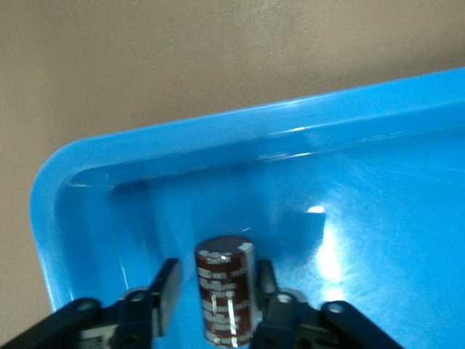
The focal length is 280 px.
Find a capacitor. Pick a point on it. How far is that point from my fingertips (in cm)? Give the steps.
Where the fingertips would meet: at (217, 284), depth ≈ 16.4 cm
Capacitor: at (226, 290), depth ≈ 12.7 cm
Forward = object depth - fingertip depth = 12.7 - 16.4 = -3.7 cm
Right of the fingertips ≈ 0.6 cm
Down from the fingertips ≈ -1.1 cm
Straight-line distance = √(forward² + right² + down²) = √((-3.7)² + 0.6² + (-1.1)²) = 3.9 cm
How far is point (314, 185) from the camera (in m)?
0.146
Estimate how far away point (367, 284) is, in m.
0.150
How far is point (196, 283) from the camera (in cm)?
16.0
